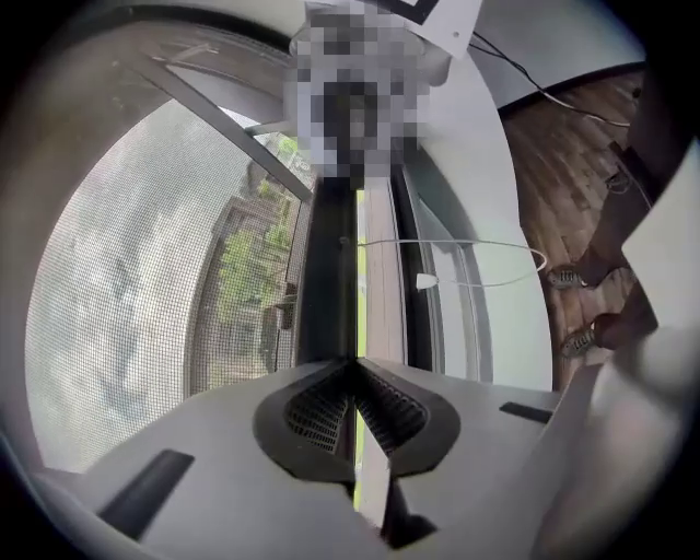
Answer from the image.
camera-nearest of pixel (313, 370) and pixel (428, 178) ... Pixel (313, 370)
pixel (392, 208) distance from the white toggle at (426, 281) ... 14.1 centimetres
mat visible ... No
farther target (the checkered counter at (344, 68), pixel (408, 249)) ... No checkered counter in this image
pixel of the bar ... (326, 275)
